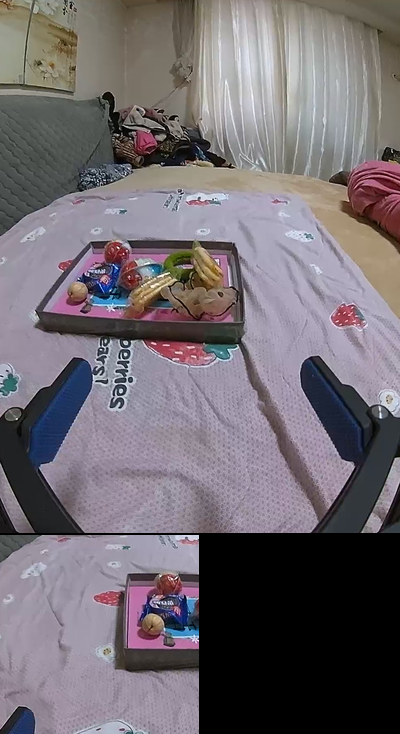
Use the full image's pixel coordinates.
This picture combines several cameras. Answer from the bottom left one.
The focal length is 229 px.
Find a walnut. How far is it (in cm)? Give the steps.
Pixel: (152, 624)
Opposite edges: (143, 619), (162, 631)
Apparent size = sqrt((162 - 143)^2 + (631 - 619)^2) = 22 px
Actual size: about 3.3 cm
Depth = focal length * actual size / apparent size = 229 * 3.3 / 22 = 34.3 cm
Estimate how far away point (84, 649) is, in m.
0.329
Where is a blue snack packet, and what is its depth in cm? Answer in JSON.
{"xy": [166, 605], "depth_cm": 36.9}
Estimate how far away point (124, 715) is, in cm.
24.0
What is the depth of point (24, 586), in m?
0.494
